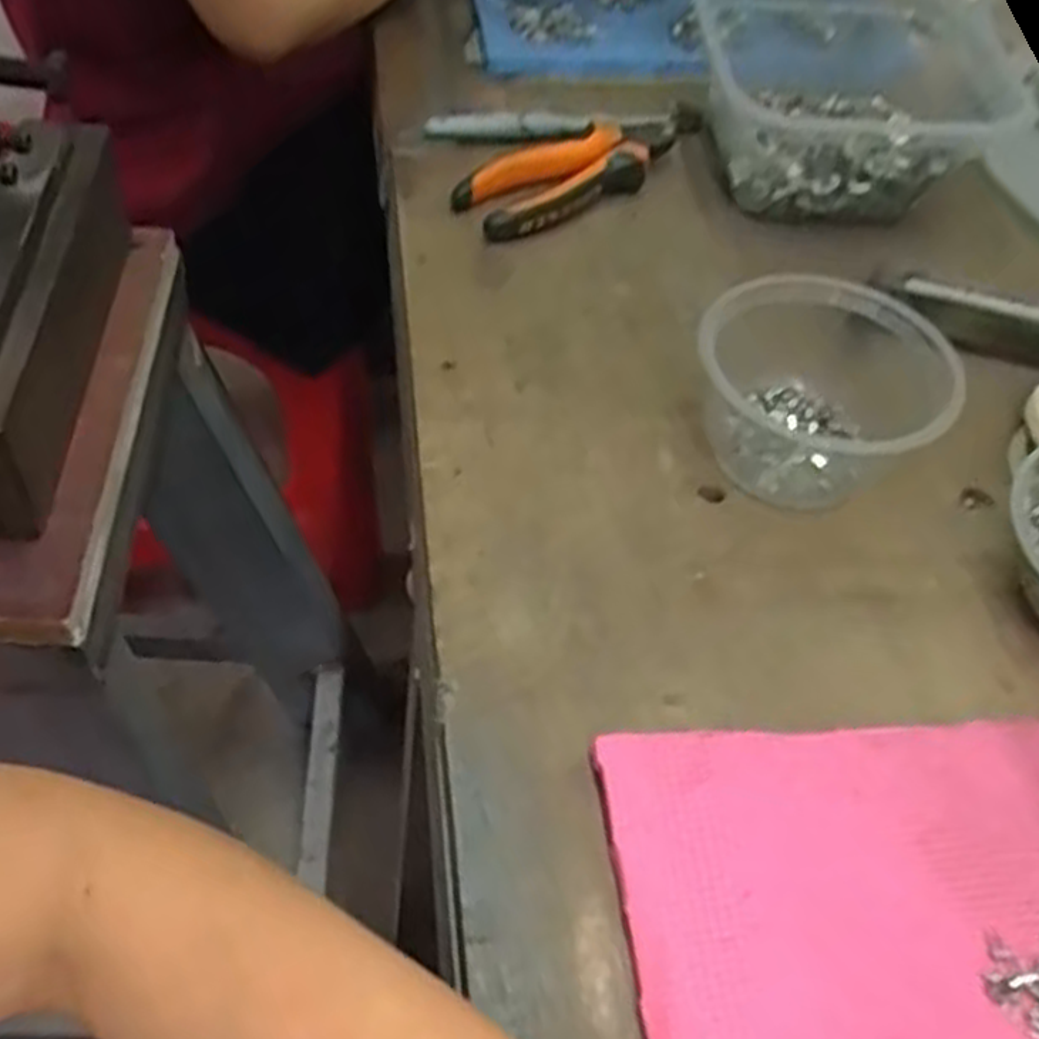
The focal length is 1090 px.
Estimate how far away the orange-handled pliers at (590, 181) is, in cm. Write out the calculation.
Edges: (452, 210), (700, 114)
Physical size parallel to the image plane: about 16.1 cm
Apparent size = sqrt((700 - 452)^2 + (210 - 114)^2) = 266 px
Distance = focal length * physical size / apparent size = 1090 * 16.1 / 266 = 66.0 cm
